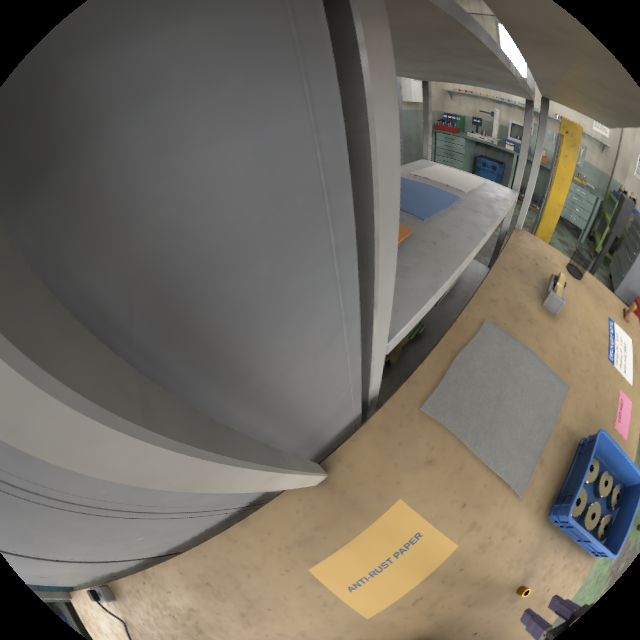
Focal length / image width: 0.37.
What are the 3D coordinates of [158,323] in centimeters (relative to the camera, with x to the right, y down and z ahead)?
(-6.6, 0.1, 8.2)

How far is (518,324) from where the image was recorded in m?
0.443

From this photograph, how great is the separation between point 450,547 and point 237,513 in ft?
1.300

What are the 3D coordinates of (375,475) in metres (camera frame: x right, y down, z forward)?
(0.092, 0.257, 0.329)

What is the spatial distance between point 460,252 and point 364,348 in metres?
0.299

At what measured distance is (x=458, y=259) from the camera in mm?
392

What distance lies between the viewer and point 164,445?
5.1 centimetres

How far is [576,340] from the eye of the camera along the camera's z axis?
0.369 m

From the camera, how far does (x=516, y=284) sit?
0.515 metres

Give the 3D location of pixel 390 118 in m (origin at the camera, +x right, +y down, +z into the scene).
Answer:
(0.041, -0.118, 0.100)

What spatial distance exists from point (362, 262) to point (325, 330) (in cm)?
6.7

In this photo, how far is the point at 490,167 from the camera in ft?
7.999

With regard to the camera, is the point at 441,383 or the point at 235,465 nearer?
the point at 235,465

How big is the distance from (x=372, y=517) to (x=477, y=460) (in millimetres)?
205

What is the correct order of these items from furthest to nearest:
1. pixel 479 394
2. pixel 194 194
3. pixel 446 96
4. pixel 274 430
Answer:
pixel 446 96
pixel 479 394
pixel 274 430
pixel 194 194

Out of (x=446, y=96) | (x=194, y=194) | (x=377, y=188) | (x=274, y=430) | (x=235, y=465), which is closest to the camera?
(x=194, y=194)

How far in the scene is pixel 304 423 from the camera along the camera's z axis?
254 millimetres

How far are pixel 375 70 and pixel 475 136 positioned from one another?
398.3 cm

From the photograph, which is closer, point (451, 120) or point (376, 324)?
point (376, 324)

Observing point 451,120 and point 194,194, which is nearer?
point 194,194

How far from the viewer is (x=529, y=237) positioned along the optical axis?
63.6cm

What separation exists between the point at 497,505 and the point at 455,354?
1.045 feet

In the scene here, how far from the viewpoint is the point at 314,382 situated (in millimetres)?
208
